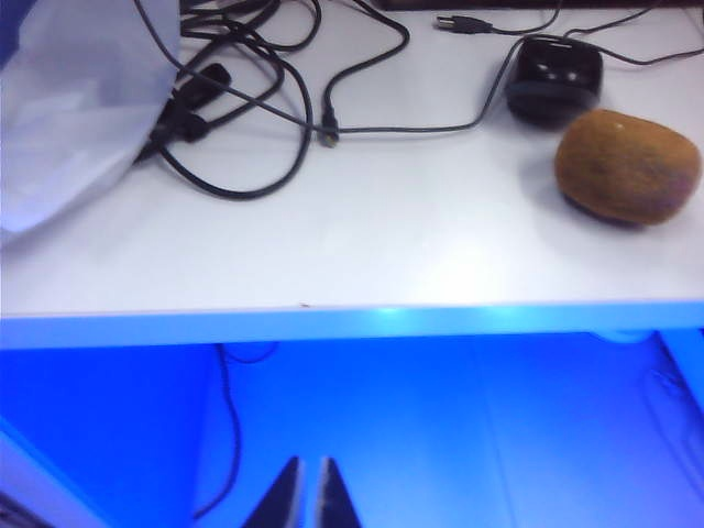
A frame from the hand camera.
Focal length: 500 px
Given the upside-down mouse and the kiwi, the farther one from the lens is the upside-down mouse.
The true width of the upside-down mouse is 0.052 m.
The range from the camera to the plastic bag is 0.262 m.
